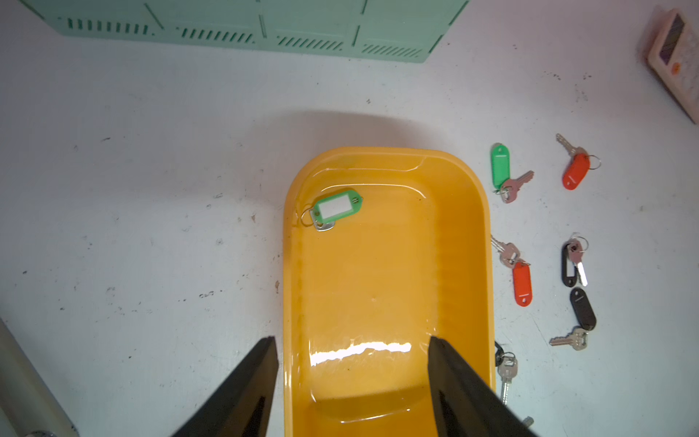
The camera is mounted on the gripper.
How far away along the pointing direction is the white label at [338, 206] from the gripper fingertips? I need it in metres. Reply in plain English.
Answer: Depth-wise, along the approach, the white label at [338, 206] lies in front of the fingers by 0.150 m.
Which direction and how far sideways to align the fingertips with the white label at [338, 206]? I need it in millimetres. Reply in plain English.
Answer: The TCP must translate sideways to align with the white label at [338, 206], by 11 mm to the left.
